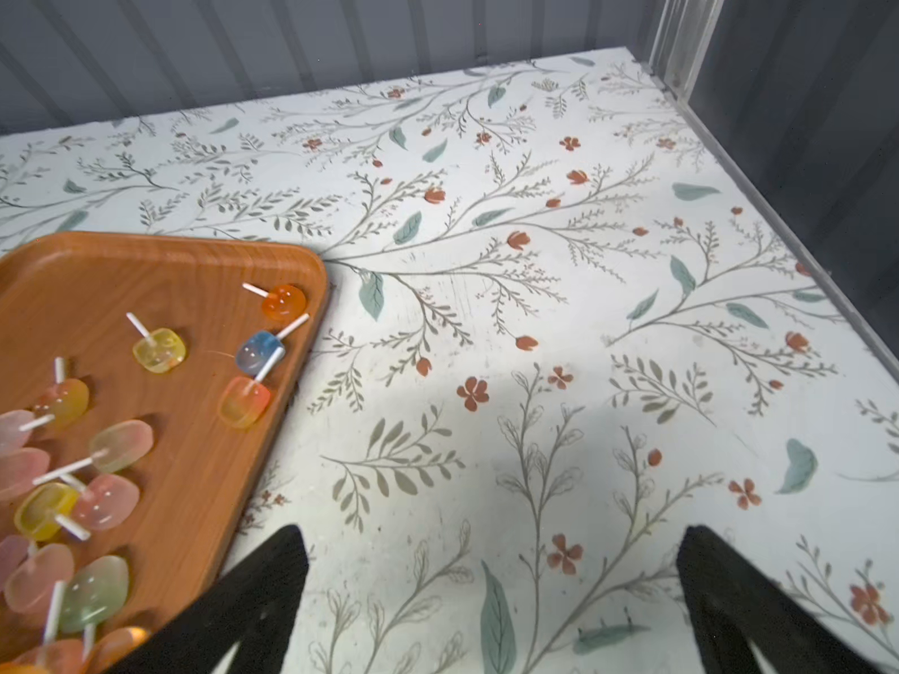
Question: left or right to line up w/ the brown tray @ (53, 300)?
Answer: To line up with the brown tray, the gripper must shift left.

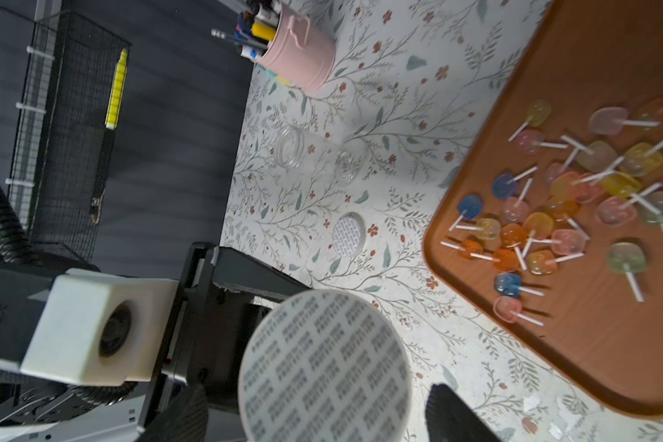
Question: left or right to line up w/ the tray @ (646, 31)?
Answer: To line up with the tray, the gripper must shift right.

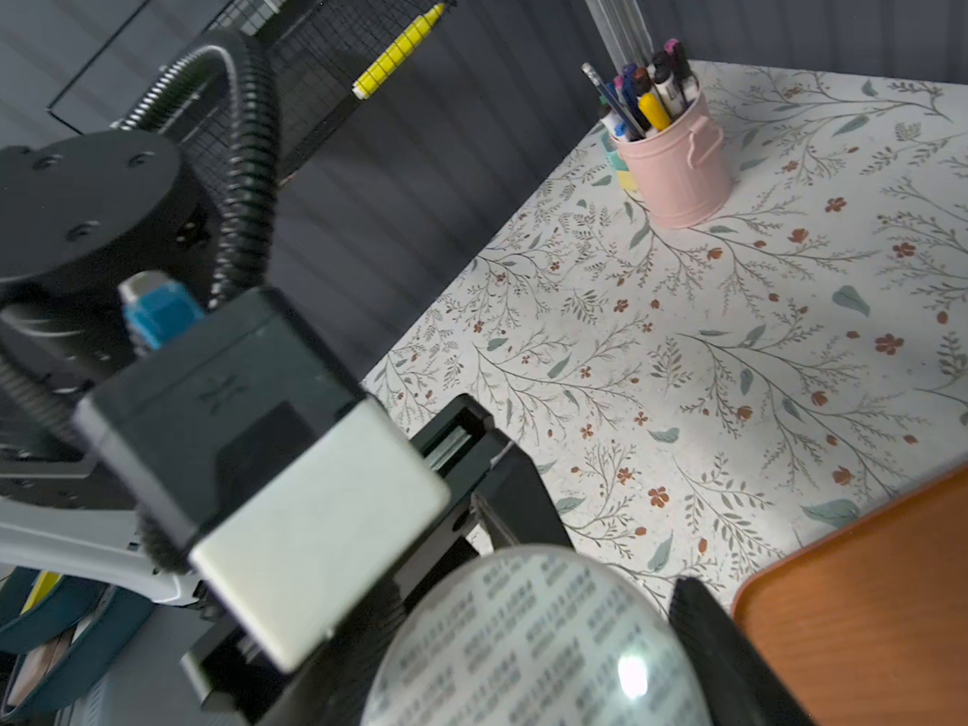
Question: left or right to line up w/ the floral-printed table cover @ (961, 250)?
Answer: To line up with the floral-printed table cover, the gripper must shift right.

